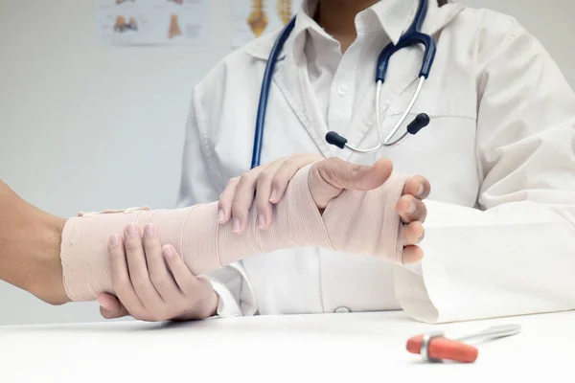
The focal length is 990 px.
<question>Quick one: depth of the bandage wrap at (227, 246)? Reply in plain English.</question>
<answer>From the lens, the bandage wrap at (227, 246) is about 907 millimetres away.</answer>
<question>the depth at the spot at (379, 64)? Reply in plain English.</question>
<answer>The spot at (379, 64) sits 1073 millimetres from the camera.</answer>
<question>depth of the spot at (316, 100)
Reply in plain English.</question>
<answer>The spot at (316, 100) is at a depth of 1107 millimetres.</answer>
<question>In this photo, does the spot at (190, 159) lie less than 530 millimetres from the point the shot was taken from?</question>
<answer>No.</answer>
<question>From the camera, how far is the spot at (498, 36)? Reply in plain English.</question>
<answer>Measured from the camera, the spot at (498, 36) is 1087 millimetres away.</answer>
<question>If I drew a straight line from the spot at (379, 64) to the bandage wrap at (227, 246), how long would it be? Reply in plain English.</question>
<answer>The actual distance between the spot at (379, 64) and the bandage wrap at (227, 246) is close to 295 millimetres.</answer>
